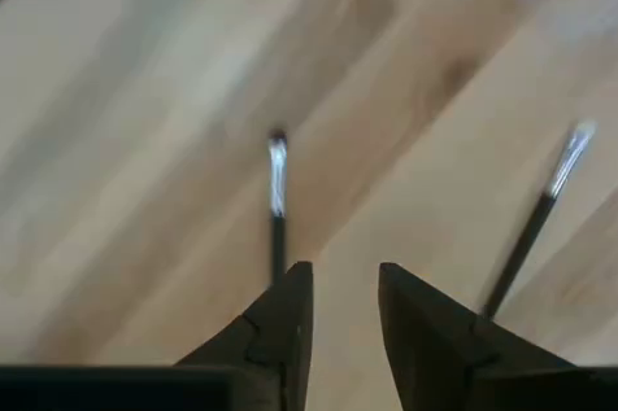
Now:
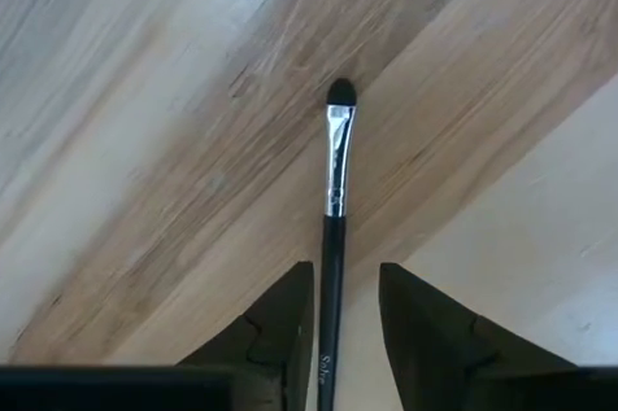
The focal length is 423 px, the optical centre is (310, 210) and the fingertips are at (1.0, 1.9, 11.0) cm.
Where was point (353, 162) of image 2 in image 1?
[288, 180]
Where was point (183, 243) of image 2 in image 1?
[178, 240]
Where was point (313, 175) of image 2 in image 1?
[263, 189]
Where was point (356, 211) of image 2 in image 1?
[292, 212]
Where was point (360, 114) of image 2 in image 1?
[289, 150]
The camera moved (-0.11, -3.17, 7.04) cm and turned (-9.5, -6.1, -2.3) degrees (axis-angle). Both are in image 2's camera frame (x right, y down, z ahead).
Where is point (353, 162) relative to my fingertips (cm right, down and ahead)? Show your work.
Same point in image 1: (288, 180)
Lens distortion: small
Corrected for the turn = (288, 180) rotated by (9.5, 6.1, 2.3) degrees = (336, 108)
Disparity in y = 108 - 162 = -54 px
Pixels from centre = 108 - 210 = -102 px
Depth = (focal length * move down - pixels from centre * move ahead) / disparity = (423 * (-3.17) - (-102) * 7.04) / (-54) = (-1340.91 - (-718.08)) / (-54) = -622.83 / (-54) = 11.5 cm
Right of the camera = (x - centre x) * depth / focal length = (353 - 310) * 11.5 / 423 = 1.2 cm
Down from the camera = (y - centre y) * depth / focal length = (162 - 210) * 11.5 / 423 = -1.3 cm
Offset = (right, down, depth) - fingertips = (1.2, -1.3, 11.5) - (1.0, 1.9, 11.0) = (0.2, -3.2, 0.5) cm
Is that point where the fingertips would close? no
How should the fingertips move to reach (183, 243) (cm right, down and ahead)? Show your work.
Same point in image 1: (178, 240)
Lens distortion: small
Corrected for the turn = (178, 240) rotated by (9.5, 6.1, 2.3) degrees = (226, 165)
Disparity in y = 165 - 243 = -78 px
Pixels from centre = 165 - 210 = -45 px
Depth = (focal length * move down - pixels from centre * move ahead) / disparity = (423 * (-3.17) - (-45) * 7.04) / (-78) = (-1340.91 - (-316.8)) / (-78) = -1024.11 / (-78) = 13.1 cm
Right of the camera = (x - centre x) * depth / focal length = (183 - 310) * 13.1 / 423 = -3.9 cm
Down from the camera = (y - centre y) * depth / focal length = (243 - 210) * 13.1 / 423 = 1.0 cm
Offset = (right, down, depth) - fingertips = (-3.9, 1.0, 13.1) - (1.0, 1.9, 11.0) = (-4.9, -0.9, 2.1) cm
Is that point where the fingertips would close? no
